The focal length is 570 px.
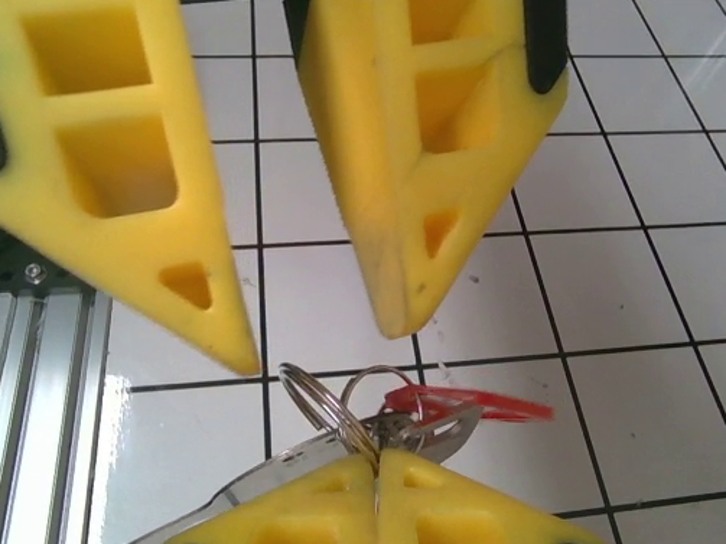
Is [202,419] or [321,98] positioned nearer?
[321,98]

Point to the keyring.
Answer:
(321, 417)

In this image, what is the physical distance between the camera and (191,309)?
65 mm

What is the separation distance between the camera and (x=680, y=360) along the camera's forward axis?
39.5cm

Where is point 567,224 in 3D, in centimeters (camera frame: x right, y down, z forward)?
(16.0, -3.7, 44.6)

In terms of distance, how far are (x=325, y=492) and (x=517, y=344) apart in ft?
1.090

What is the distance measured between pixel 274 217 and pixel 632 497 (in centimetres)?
30.1

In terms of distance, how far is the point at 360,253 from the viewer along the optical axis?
88mm

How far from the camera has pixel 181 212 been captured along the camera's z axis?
63 millimetres

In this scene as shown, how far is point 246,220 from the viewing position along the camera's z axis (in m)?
0.418

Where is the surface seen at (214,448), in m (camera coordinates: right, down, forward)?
(-0.088, 0.104, 0.336)

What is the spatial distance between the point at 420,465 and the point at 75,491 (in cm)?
30.4

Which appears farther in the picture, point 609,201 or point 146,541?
point 609,201

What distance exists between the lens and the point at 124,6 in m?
0.058

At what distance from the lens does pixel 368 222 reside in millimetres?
81

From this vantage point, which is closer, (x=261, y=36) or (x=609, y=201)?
(x=609, y=201)

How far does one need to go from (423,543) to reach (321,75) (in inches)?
2.79

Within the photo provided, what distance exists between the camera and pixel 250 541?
0.218 ft
